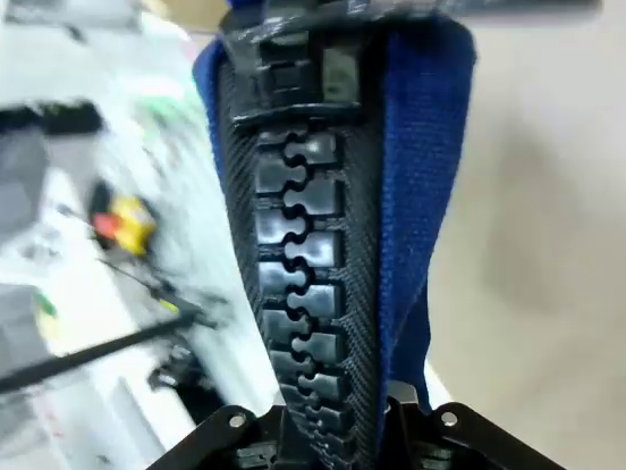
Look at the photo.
Seen from the camera, which is farther off, the black zip at (306,261) or the spot at (67,324)? spot at (67,324)
Estimate the camera's range to the spot at (491,70). I need it in cm. Leave out the unit. 24.1
If I'm looking through this camera, how far away is the spot at (247,85) in cm? Leave out the unit. 6.9
distance camera the spot at (504,174)
I need it in cm. Leave out the unit. 25.1
